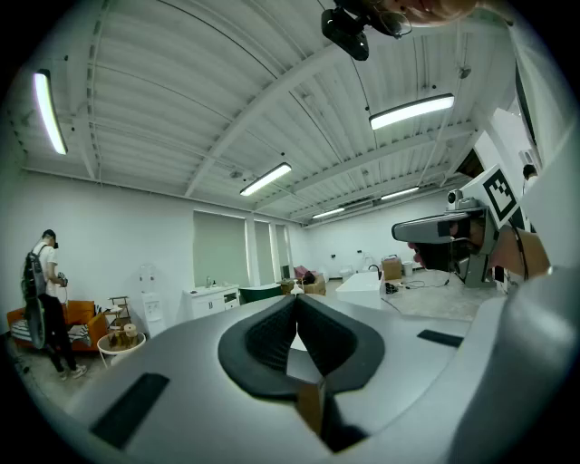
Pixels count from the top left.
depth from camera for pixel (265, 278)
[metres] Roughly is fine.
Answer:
3.92
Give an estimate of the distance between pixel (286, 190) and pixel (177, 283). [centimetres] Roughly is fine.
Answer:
286
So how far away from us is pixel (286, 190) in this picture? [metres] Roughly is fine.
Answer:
2.85
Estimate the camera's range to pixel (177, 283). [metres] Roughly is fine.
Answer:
2.01
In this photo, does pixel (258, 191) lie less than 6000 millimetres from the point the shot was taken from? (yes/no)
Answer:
yes
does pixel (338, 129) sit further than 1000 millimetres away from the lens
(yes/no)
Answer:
yes
